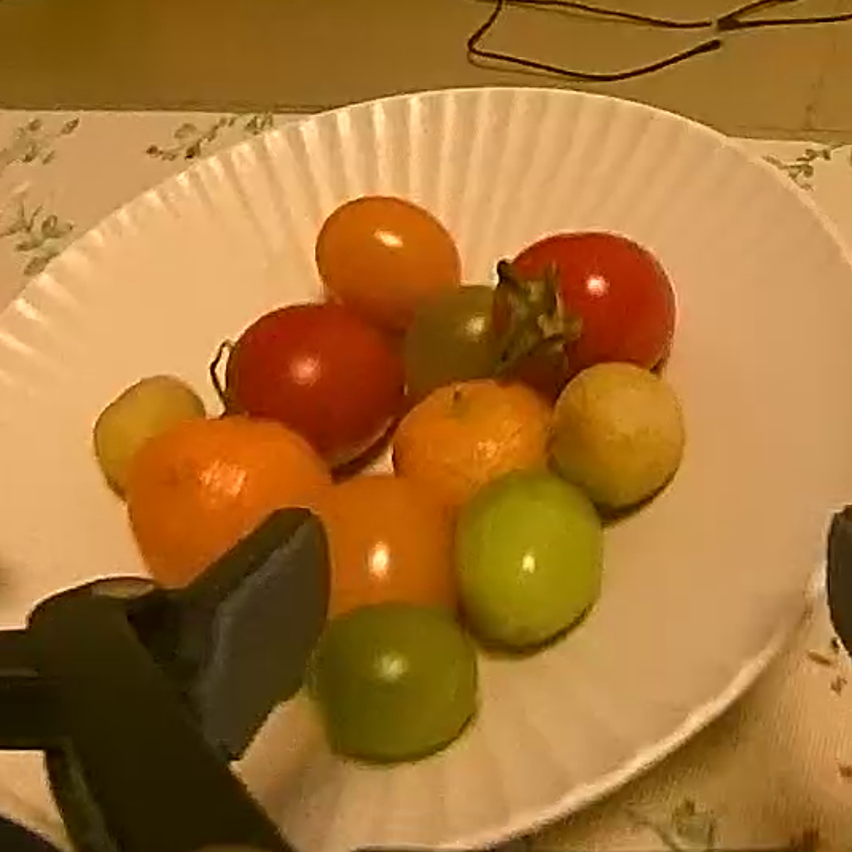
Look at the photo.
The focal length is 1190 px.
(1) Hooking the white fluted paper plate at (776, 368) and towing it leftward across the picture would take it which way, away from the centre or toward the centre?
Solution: toward the centre
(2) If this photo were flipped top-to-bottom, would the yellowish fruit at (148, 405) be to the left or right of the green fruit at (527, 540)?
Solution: left
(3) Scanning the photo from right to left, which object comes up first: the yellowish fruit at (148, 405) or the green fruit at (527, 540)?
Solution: the green fruit
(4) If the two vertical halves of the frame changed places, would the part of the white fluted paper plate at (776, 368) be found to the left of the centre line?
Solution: yes
